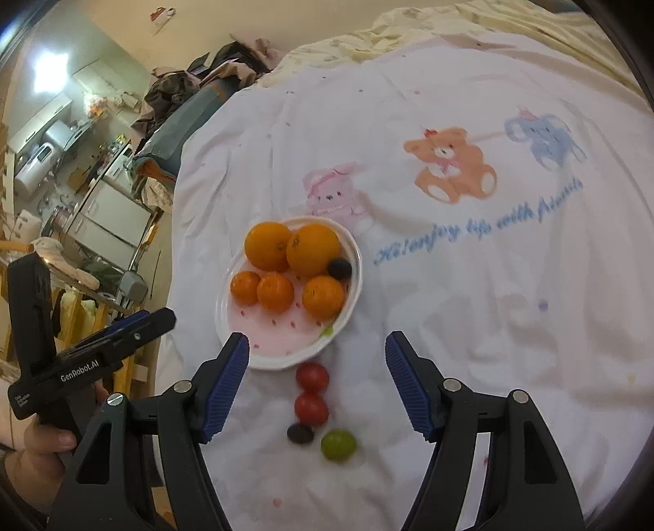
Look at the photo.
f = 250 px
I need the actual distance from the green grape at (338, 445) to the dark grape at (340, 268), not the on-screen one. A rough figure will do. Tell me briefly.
Around 17 cm.
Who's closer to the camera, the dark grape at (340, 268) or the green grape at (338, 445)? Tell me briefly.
The green grape, by the look of it.
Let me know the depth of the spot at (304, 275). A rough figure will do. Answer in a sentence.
The depth is 28 cm.
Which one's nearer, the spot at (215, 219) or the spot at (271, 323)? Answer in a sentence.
The spot at (271, 323) is closest.
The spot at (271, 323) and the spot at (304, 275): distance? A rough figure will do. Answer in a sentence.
It comes to 7 cm.
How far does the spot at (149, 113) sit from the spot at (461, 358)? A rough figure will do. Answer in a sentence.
I'd say 115 cm.
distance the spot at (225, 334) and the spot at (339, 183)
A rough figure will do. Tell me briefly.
Around 25 cm.
